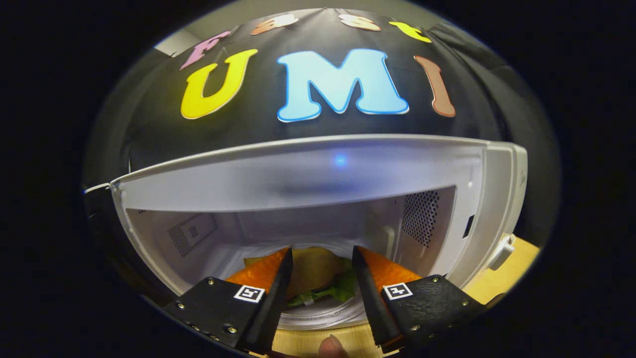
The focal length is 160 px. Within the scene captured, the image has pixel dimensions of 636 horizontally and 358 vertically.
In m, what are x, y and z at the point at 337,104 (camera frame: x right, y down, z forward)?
(0.036, -0.237, 0.365)

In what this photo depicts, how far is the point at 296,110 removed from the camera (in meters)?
0.368

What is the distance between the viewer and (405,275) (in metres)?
0.082

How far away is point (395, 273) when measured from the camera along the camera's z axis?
0.088 m

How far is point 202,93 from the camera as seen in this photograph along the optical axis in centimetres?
34.1

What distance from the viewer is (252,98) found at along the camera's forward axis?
14.12 inches

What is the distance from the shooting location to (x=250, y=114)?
36.8 centimetres

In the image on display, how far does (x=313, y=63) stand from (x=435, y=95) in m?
0.409

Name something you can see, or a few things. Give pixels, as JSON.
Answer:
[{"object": "white plate", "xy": [322, 315]}, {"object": "white box-shaped microwave", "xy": [308, 174]}, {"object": "bun-and-lettuce food", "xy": [318, 278]}, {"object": "pale wooden counter", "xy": [502, 283]}]

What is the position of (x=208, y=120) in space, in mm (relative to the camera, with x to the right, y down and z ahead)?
(-345, -225, 363)

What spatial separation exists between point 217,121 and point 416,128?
576 mm

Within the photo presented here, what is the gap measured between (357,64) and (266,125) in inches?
13.38

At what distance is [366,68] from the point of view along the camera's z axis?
1.132ft

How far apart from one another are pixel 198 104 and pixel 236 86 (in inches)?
5.98

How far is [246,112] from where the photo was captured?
366mm
